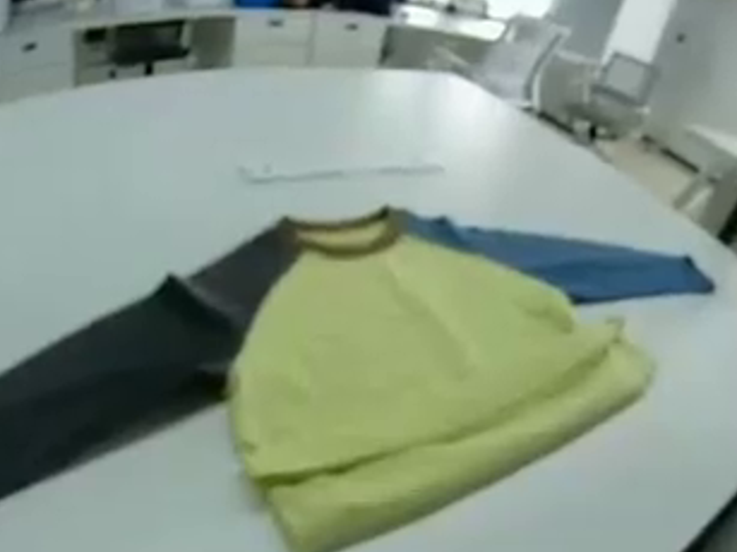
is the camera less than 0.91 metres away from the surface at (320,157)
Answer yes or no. yes
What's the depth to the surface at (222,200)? 0.562 metres
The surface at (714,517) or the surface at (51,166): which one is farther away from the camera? the surface at (51,166)
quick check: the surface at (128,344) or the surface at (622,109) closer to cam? the surface at (128,344)
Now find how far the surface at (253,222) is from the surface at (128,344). 0.212 metres
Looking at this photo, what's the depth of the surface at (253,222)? 0.531 metres
